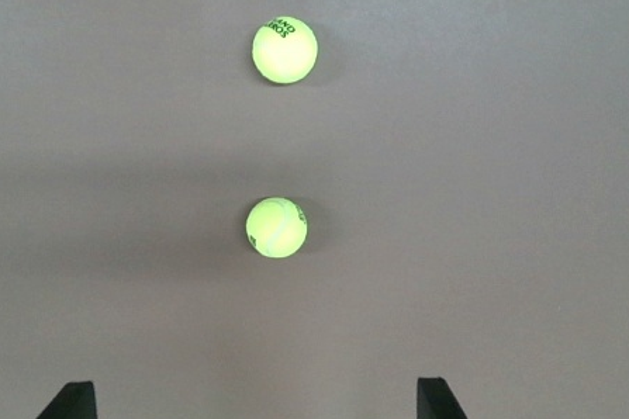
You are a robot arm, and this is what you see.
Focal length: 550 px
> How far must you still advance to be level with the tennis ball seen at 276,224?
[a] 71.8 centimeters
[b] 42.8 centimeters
[b] 42.8 centimeters
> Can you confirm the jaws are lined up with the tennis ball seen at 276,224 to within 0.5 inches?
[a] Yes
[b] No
[b] No
